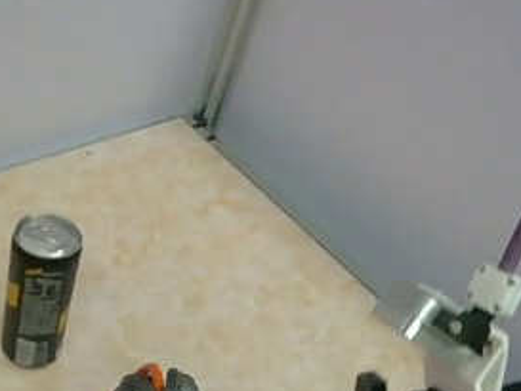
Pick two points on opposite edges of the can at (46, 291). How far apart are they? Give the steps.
True size ≈ 5.2 cm
Edge pixels: (9, 286), (71, 295)
Size in the image = √((71 - 9)² + (295 - 286)²) = 63 px
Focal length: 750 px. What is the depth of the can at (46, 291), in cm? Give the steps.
Depth = focal length · true size / size in the image = 750 · 5.2 / 63 = 61.9 cm
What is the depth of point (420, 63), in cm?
78.9
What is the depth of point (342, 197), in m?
0.936
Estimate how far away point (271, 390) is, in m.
0.738
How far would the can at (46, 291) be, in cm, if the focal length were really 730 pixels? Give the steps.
Depth = focal length · true size / size in the image = 730 · 5.2 / 63 = 60.3 cm
